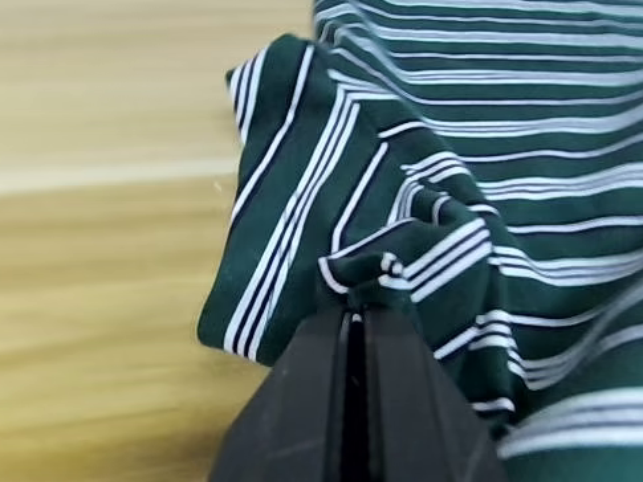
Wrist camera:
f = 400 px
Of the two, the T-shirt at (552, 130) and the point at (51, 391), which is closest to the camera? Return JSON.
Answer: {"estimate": "point at (51, 391)"}
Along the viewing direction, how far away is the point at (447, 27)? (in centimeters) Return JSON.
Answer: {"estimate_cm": 20.0}
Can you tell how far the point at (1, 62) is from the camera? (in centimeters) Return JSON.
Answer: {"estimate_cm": 18.7}
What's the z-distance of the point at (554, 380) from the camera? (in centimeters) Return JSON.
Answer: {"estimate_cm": 10.3}
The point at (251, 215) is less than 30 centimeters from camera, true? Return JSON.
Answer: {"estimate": true}
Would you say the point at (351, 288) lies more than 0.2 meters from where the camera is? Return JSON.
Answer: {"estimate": false}
